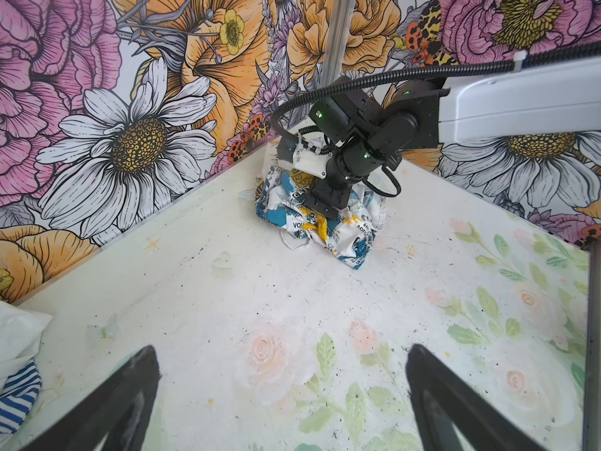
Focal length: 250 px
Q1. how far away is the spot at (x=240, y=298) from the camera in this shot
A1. 41.4 centimetres

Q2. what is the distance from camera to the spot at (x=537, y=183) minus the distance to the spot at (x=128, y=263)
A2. 19.1 centimetres

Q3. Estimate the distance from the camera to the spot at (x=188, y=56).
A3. 40.6 centimetres

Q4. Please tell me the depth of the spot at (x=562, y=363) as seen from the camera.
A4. 42.3 centimetres

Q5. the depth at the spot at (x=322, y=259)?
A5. 47.6 centimetres

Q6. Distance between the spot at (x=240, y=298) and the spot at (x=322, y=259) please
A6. 16.1 centimetres

